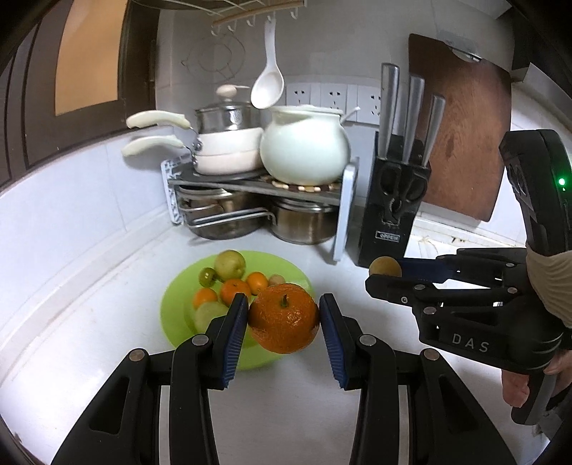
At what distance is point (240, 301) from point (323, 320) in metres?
0.045

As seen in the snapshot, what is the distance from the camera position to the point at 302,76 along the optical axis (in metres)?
0.411

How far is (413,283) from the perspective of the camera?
0.123 metres

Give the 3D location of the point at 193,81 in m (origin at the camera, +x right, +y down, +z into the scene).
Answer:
(-0.219, -0.388, 0.393)

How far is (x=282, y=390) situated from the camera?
202mm

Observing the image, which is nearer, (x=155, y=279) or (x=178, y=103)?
(x=155, y=279)

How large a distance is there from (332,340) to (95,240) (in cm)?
46.8

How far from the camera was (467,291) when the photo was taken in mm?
88

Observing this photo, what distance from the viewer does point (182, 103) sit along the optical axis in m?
0.418

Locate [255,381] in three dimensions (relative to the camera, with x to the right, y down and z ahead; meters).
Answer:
(-0.032, 0.156, 0.210)

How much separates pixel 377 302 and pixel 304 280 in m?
0.122

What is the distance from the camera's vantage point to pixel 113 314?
0.871 ft

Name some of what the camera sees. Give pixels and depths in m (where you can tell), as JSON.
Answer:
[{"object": "white worktop", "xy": [89, 322]}, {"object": "short stem", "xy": [285, 302], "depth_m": 0.109}]

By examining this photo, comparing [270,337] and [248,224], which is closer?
[270,337]

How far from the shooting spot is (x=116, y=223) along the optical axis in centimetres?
36.8

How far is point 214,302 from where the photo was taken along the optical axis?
0.837 feet

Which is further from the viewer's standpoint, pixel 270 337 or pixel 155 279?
pixel 155 279

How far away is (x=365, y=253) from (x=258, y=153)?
276mm
